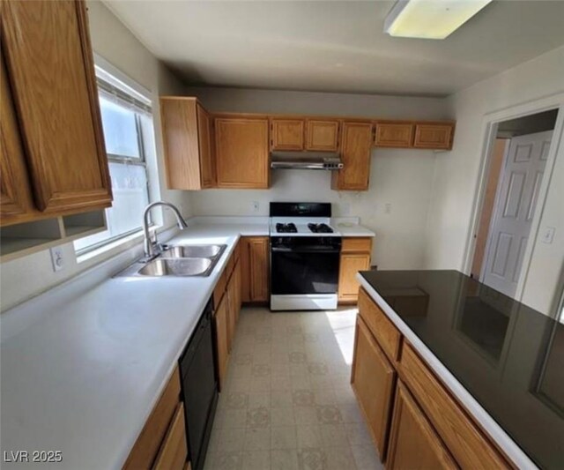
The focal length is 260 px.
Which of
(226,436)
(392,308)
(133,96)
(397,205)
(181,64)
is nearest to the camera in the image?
(392,308)

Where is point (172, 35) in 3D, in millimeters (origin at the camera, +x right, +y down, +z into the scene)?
(-791, -1437, 1879)

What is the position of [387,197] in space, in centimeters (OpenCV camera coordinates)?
(137, -49, 339)

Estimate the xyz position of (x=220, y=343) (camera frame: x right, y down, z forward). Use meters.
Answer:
(-0.42, 0.74, 1.78)

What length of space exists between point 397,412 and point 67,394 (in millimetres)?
1223

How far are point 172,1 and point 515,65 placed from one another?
8.99 ft

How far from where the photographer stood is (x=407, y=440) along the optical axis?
1059 millimetres

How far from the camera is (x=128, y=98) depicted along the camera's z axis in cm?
187

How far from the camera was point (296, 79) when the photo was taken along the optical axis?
2711mm

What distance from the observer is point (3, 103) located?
25.1 inches

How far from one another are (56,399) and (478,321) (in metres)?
1.48

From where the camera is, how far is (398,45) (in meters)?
1.93

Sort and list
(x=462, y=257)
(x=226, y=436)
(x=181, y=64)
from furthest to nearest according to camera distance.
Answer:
(x=462, y=257) → (x=181, y=64) → (x=226, y=436)

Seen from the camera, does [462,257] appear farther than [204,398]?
Yes

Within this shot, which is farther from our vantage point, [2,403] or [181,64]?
[181,64]

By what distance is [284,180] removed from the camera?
324 cm

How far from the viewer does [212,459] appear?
4.67ft

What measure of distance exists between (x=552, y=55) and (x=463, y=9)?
48.2 inches

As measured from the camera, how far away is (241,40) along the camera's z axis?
1913 mm

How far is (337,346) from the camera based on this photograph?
7.89 ft

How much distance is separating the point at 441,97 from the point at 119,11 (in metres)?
3.36

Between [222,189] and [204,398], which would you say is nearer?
[204,398]

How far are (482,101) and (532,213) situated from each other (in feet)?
4.40
